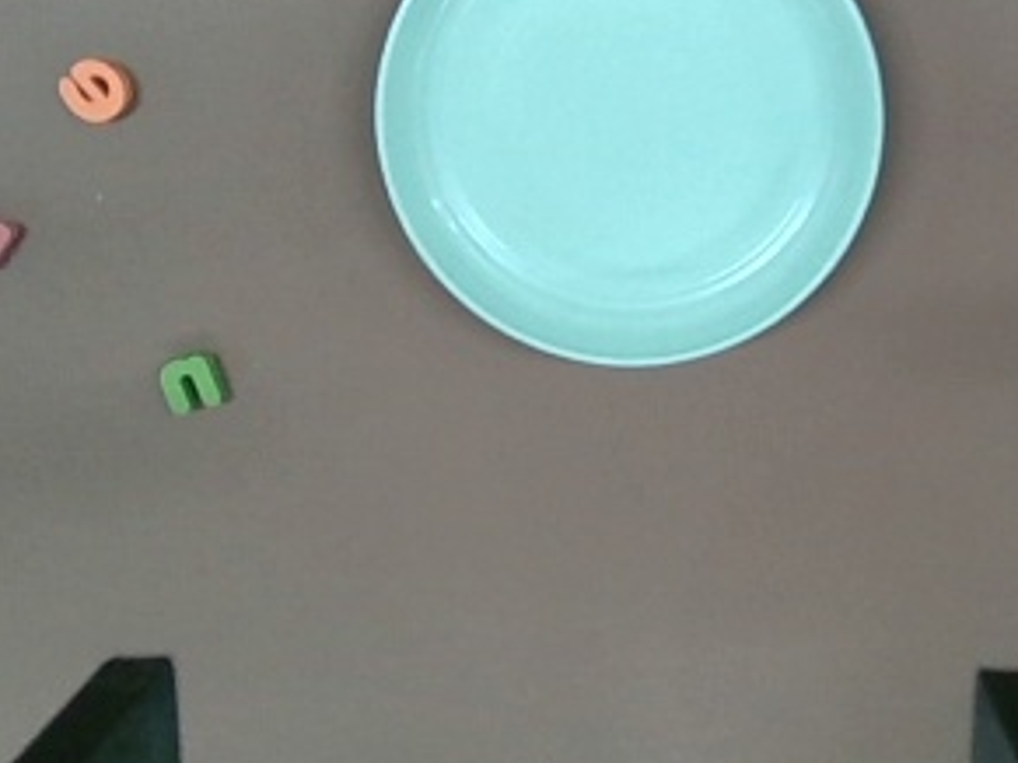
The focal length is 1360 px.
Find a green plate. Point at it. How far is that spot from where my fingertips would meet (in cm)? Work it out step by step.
Where the fingertips would meet: pixel (587, 698), depth: about 16.4 cm
Green plate: pixel (627, 117), depth: about 54.7 cm
Ahead = object depth - fingertip depth = 54.7 - 16.4 = 38.3 cm
Right of the fingertips: about -0.9 cm
Down from the fingertips: about -9.5 cm
Straight-line distance = sqrt(ahead^2 + right^2 + down^2) = sqrt(38.3^2 + (-0.9)^2 + (-9.5)^2) = 39.5 cm
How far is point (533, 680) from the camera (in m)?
0.624
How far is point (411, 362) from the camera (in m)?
0.584
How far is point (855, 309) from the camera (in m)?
0.572
